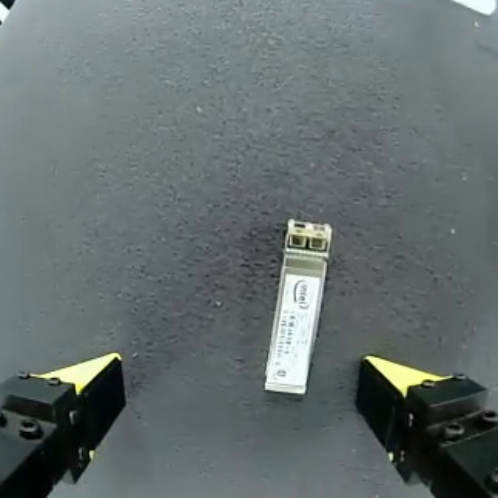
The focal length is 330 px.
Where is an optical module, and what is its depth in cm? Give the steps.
Position in the image: (296, 306)
Endpoints: (276, 304), (320, 311)
Size in the image = √((320 − 276)² + (311 − 304)²) = 45 px
Physical size ≈ 1.4 cm
Distance = focal length × physical size / size in the image = 330 × 1.4 / 45 = 10.3 cm
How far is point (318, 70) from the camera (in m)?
0.11
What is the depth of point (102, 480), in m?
0.11
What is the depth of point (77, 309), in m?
0.12
